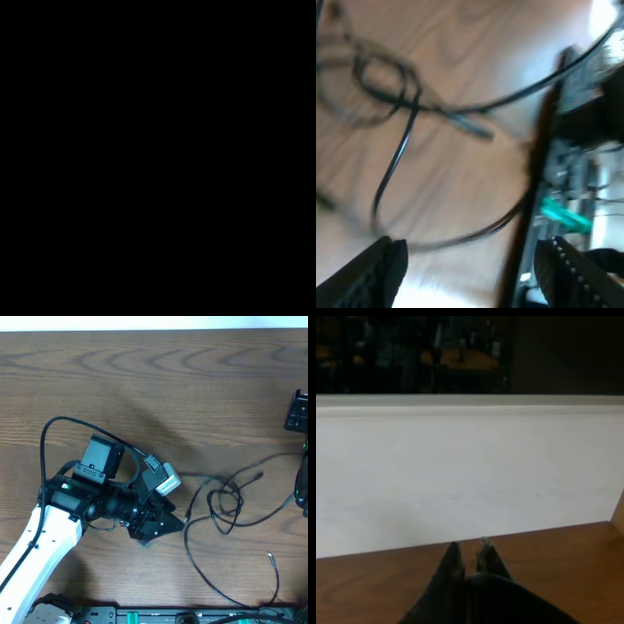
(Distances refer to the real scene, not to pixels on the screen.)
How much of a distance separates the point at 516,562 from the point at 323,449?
1.694ft

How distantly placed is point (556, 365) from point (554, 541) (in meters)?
0.478

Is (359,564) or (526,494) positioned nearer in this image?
(359,564)

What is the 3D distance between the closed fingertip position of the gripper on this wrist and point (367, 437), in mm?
495

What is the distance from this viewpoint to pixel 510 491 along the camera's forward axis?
709mm

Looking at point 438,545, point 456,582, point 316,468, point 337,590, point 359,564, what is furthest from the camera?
point 438,545

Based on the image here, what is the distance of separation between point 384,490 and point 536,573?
1.361ft

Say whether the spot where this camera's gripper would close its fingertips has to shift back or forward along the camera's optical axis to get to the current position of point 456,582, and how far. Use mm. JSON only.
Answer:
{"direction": "back", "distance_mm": 27}

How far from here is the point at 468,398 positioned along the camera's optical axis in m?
0.593

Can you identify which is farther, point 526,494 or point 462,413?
point 526,494

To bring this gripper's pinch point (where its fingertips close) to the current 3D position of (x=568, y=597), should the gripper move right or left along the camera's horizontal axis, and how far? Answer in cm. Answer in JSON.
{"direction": "right", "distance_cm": 22.8}

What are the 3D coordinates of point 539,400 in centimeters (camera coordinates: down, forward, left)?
(-15.5, 62.8, -15.6)

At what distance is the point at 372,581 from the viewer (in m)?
0.615

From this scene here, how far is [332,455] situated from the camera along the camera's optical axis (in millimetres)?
537

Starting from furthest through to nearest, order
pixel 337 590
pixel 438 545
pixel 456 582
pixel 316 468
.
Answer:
1. pixel 438 545
2. pixel 337 590
3. pixel 316 468
4. pixel 456 582

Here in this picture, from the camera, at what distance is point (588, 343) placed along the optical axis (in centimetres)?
72.4

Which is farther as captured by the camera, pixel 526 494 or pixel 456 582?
pixel 526 494

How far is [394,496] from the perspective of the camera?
0.624 metres

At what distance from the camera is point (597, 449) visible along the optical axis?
714 millimetres

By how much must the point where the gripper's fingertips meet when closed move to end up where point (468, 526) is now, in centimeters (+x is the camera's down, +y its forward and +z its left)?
(11.5, 63.7, 0.4)

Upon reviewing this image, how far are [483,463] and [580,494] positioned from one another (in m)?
0.325

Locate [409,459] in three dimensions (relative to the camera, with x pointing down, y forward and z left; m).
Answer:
(-0.023, 0.586, 0.127)

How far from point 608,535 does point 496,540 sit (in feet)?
1.128

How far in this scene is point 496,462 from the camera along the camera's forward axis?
65.1 centimetres

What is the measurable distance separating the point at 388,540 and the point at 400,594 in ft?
0.457

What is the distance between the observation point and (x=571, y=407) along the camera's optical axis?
629mm

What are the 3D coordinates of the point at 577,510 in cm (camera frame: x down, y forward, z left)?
(11.9, 81.7, -31.4)
